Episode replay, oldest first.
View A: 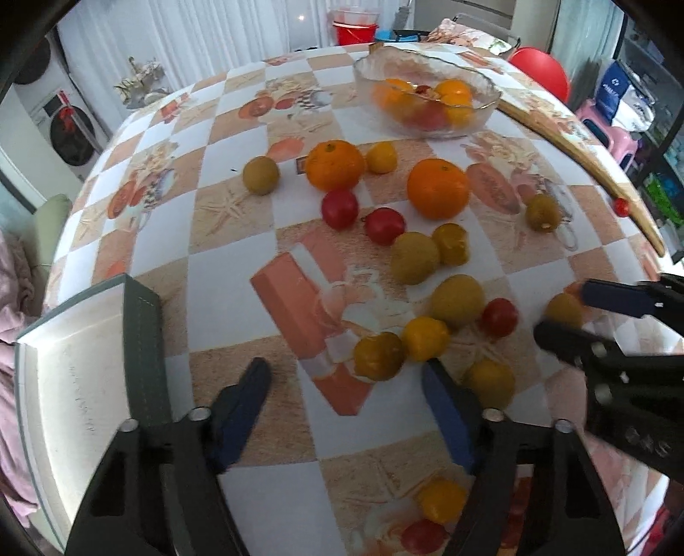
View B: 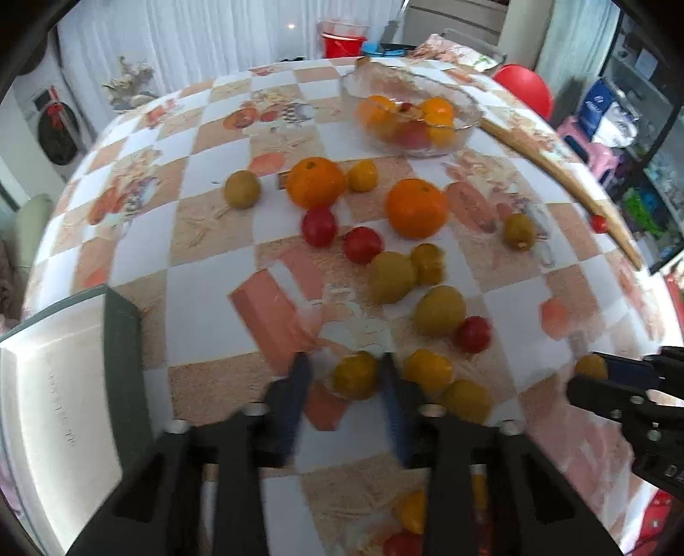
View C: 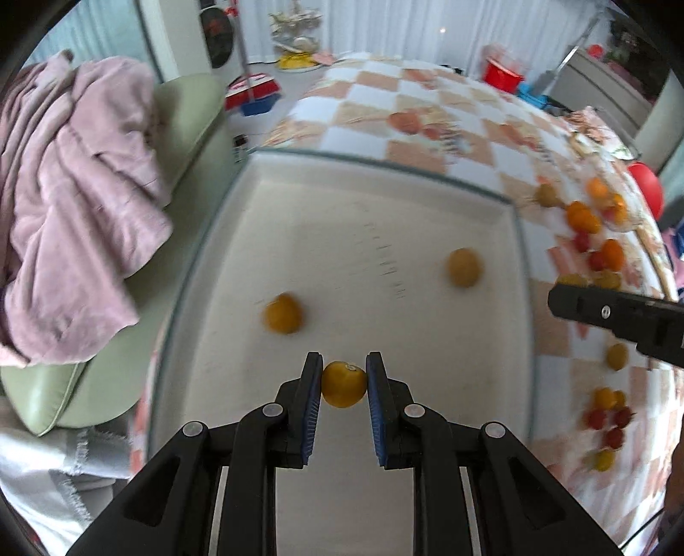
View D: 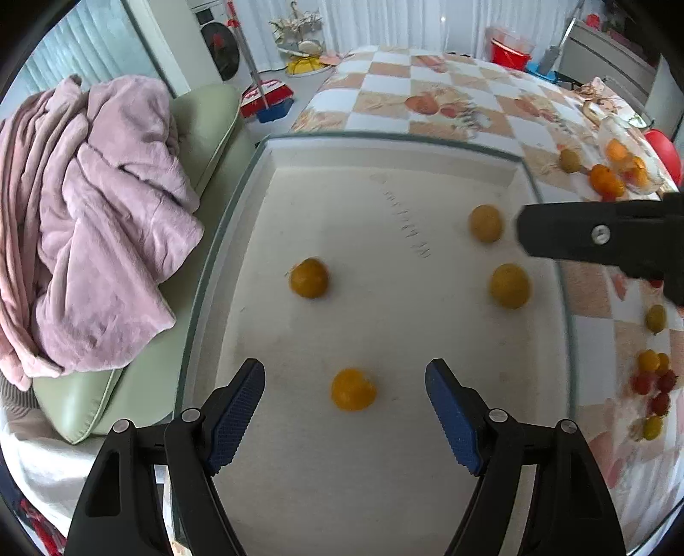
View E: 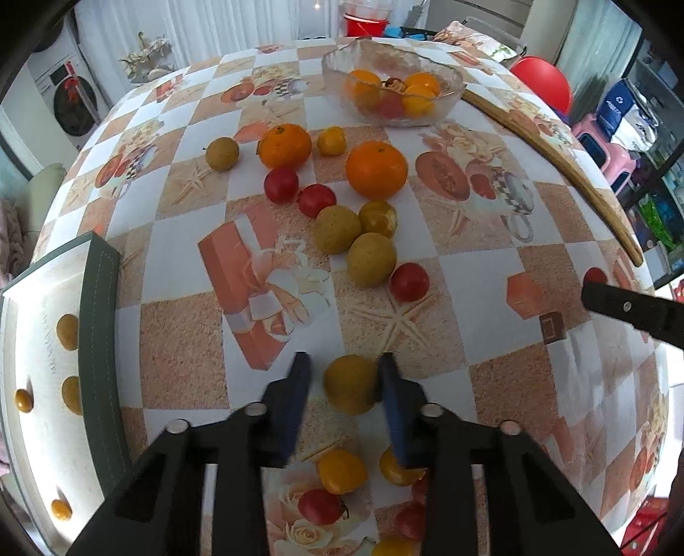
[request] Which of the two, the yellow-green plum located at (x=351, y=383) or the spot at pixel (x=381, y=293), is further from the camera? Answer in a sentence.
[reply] The spot at pixel (x=381, y=293) is more distant.
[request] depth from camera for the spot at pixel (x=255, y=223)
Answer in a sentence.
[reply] It's about 155 millimetres away.
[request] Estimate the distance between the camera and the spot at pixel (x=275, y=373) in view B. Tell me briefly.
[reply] Roughly 124 millimetres.
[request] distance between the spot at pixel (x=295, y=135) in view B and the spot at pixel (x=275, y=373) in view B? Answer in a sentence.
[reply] The distance is about 199 millimetres.
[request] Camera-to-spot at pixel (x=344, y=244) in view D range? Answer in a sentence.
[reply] That's 169 millimetres.
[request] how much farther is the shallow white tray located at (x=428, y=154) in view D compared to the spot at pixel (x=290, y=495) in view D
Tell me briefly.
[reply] Estimated 60 millimetres.
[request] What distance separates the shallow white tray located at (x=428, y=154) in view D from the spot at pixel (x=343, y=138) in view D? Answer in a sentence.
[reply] It comes to 65 millimetres.
